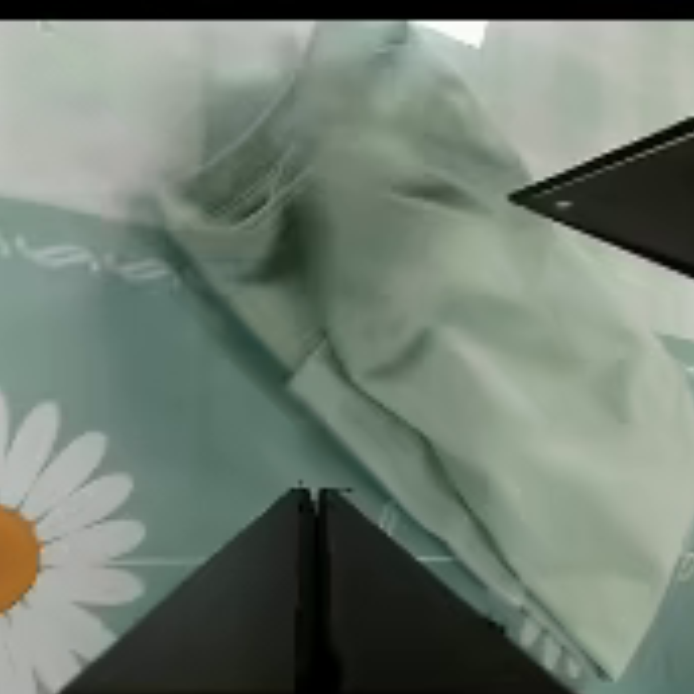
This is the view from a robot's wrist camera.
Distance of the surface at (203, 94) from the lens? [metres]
About 0.413 metres.

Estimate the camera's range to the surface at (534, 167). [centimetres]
Close to 53.8 centimetres.

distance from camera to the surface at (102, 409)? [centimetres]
It's about 36.0 centimetres away.

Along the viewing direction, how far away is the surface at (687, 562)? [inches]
About 22.7 inches from the camera.

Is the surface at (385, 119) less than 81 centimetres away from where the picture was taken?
Yes

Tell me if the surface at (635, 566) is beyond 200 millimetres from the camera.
Yes

